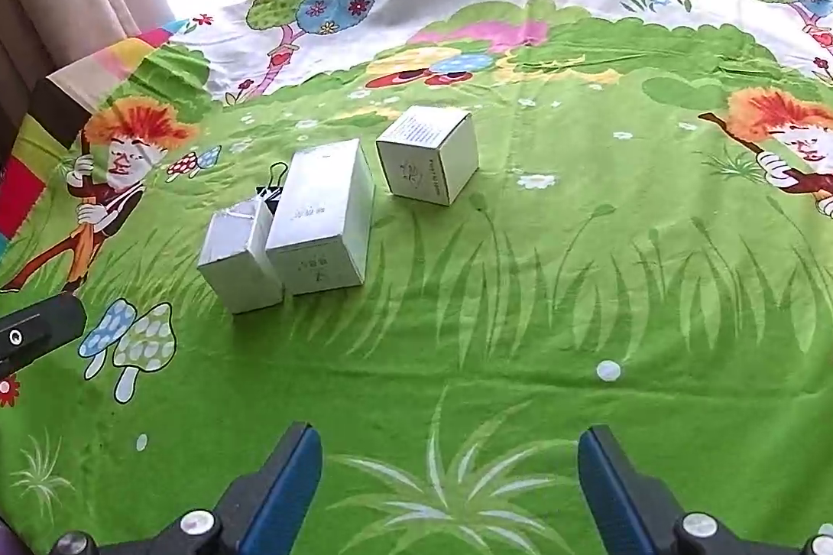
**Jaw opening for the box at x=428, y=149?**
5.6 centimetres

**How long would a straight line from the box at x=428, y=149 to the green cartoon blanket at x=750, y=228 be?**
17.9 centimetres

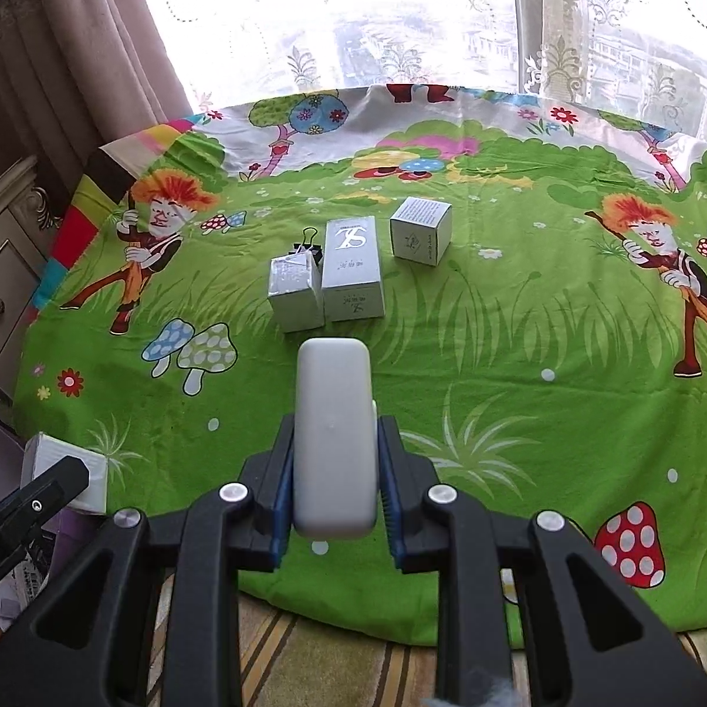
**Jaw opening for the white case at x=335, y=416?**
2.2 centimetres

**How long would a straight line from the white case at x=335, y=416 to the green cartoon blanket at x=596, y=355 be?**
21.4 centimetres

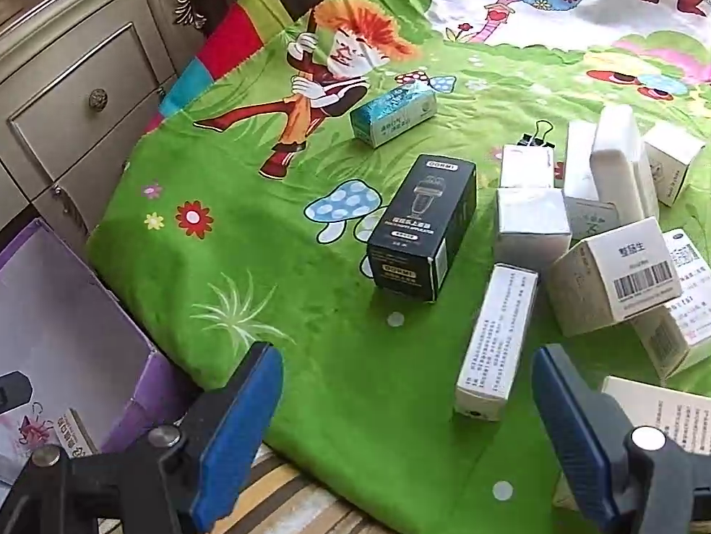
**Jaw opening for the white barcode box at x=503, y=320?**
2.4 centimetres

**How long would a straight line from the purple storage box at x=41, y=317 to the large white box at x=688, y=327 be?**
61.4 centimetres

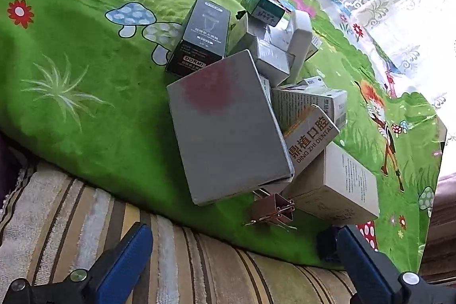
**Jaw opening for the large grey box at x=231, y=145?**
6.4 centimetres

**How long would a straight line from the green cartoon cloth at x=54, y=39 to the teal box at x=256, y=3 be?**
20.0 centimetres

